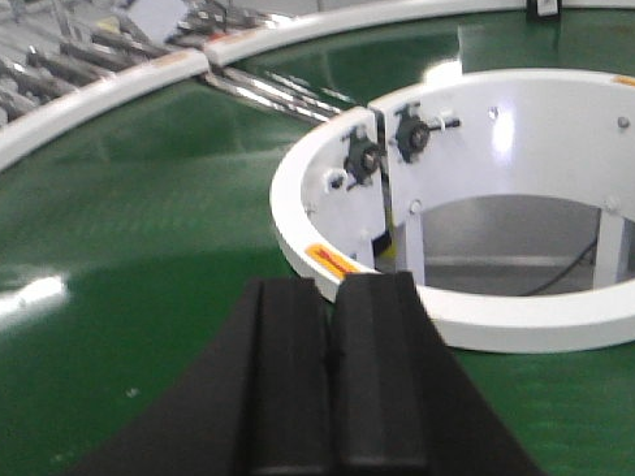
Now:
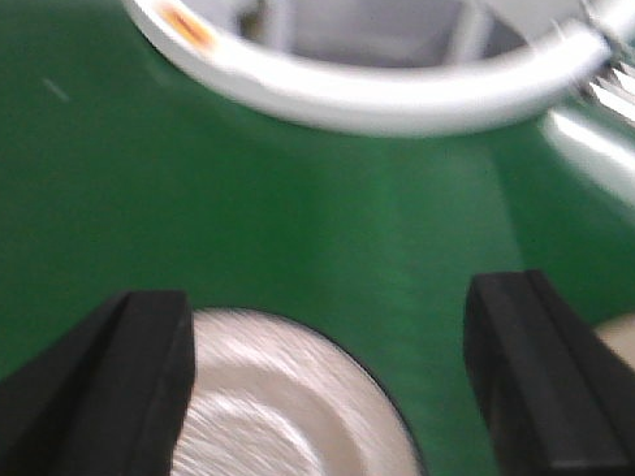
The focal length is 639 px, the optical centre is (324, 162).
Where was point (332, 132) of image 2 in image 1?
[477, 350]
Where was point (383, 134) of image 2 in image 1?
[529, 350]
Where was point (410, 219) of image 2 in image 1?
[573, 441]
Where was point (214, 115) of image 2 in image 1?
hidden
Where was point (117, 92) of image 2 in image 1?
hidden
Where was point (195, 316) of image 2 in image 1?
out of view
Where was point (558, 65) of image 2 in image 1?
out of view
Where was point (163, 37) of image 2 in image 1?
[312, 271]
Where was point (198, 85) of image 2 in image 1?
hidden
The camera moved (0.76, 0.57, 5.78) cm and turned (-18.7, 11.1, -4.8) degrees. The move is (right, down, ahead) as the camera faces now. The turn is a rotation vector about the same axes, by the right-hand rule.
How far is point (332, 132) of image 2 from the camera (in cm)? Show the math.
Same point in image 1: (477, 350)
Lens distortion: small
Corrected for the turn = (477, 350) rotated by (18.7, -11.1, 4.8) degrees = (339, 140)
Parallax in y = 140 - 132 = 8 px, too small to triangulate
Estimated depth ~ 56.6 cm
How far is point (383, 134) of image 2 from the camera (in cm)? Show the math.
Same point in image 1: (529, 350)
Lens distortion: small
Corrected for the turn = (529, 350) rotated by (18.7, -11.1, 4.8) degrees = (386, 143)
Parallax in y = 143 - 134 = 9 px, too small to triangulate
Estimated depth ~ 56.2 cm
